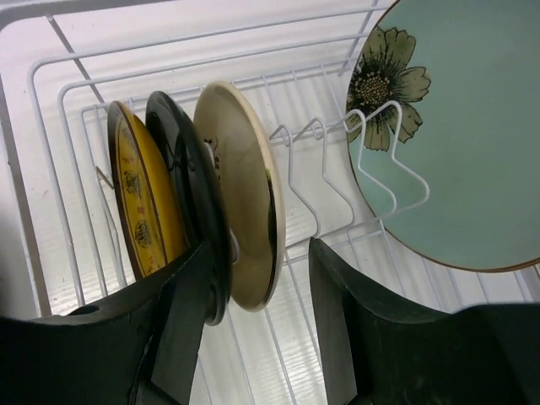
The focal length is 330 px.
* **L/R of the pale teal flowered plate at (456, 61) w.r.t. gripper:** right
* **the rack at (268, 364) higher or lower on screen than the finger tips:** lower
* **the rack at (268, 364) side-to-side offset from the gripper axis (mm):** right by 3
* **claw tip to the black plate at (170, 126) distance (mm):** 74
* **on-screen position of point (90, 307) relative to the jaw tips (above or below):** below
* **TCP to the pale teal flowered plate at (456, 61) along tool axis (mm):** 131
